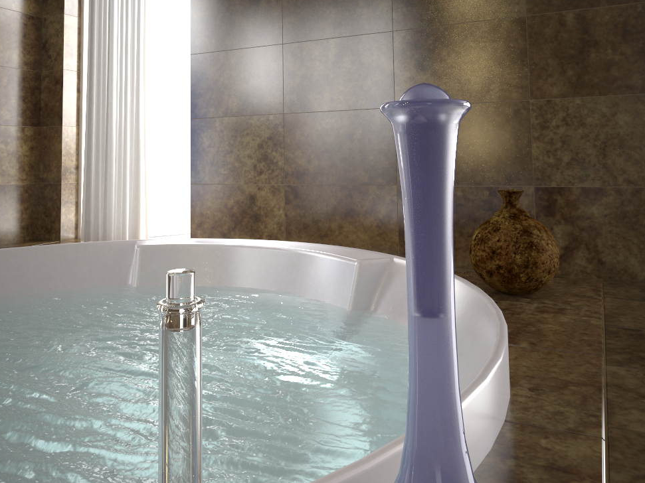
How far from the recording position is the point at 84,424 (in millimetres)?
979

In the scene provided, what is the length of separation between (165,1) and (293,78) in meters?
1.63

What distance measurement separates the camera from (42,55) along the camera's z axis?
11.6 ft

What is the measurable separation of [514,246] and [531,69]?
3.76 ft

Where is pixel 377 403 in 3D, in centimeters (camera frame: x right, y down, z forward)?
(9, 26, 103)

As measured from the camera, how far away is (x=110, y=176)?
10.9 feet

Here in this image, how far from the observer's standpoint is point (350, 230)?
9.06 feet

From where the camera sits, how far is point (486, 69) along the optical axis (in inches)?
93.5

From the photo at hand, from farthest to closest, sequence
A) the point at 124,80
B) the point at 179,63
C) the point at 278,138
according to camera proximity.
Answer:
the point at 179,63, the point at 124,80, the point at 278,138

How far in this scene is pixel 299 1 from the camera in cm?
270

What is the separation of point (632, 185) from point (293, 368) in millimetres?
1670

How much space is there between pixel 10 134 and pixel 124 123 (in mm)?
786

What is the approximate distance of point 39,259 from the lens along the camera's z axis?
1.96m

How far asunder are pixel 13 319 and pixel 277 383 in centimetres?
85

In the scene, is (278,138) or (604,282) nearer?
(604,282)

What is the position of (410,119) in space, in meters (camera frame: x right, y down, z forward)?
(0.05, -0.07, 0.32)

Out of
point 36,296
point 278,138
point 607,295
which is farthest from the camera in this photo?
point 278,138

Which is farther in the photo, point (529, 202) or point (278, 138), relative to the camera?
point (278, 138)

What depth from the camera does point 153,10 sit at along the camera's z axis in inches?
147

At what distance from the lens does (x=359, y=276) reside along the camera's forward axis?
163 centimetres

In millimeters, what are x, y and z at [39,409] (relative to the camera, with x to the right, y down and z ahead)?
(-468, 270, 1031)

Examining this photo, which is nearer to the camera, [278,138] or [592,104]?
[592,104]

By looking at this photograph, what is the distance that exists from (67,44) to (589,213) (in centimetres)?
313
